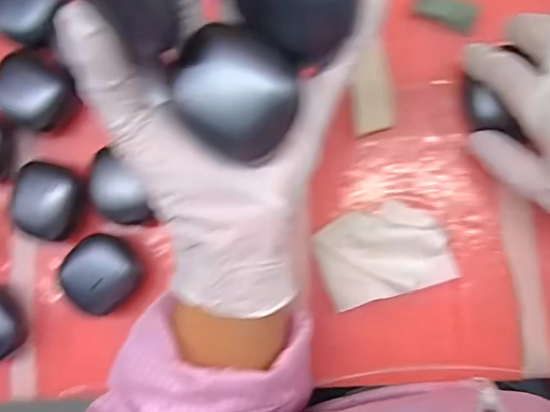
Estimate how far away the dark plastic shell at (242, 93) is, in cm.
21.1
